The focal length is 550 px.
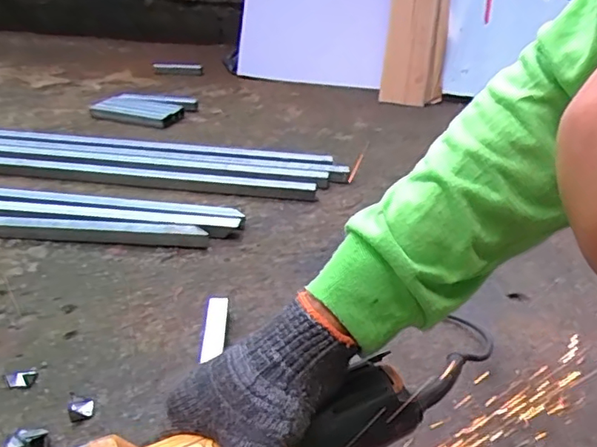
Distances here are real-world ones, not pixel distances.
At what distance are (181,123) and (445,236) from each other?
32.34 inches

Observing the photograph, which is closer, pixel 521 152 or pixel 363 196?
pixel 521 152

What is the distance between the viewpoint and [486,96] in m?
0.335

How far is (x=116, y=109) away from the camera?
105.4 centimetres

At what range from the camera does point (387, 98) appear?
3.986 feet

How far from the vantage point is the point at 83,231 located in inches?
26.66

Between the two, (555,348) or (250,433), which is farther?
(555,348)

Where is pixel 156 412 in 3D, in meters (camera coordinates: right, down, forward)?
(-0.120, 0.160, 0.464)

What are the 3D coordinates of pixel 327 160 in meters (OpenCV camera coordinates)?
(0.048, -0.103, 0.893)

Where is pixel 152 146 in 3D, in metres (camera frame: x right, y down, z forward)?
(-0.239, -0.127, 0.902)

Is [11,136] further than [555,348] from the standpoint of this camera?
Yes

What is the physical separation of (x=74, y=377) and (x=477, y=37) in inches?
43.79

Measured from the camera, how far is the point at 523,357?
545mm

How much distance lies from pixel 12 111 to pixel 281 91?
556 millimetres

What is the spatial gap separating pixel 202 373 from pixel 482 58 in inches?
45.23

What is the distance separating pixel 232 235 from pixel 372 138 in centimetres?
45.5

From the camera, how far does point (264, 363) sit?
0.300 meters

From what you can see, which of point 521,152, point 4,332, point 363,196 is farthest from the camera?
point 363,196

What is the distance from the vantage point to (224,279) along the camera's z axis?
24.94 inches

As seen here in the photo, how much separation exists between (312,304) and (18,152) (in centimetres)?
72.1

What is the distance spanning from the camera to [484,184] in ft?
1.043

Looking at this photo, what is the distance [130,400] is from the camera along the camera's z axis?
1.564 feet

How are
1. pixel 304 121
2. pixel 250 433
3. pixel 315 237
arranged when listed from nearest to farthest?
1. pixel 250 433
2. pixel 315 237
3. pixel 304 121
